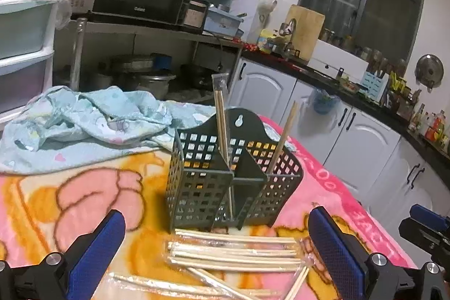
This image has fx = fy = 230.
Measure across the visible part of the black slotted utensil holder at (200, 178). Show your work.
Physical span ~ 17.5 cm
Opposite edges: (229, 109), (236, 227)
Span in the image = sqrt((236 - 229)**2 + (227 - 109)**2) = 118 px
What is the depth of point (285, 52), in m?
1.667
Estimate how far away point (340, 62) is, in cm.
160.4
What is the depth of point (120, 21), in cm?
61.6
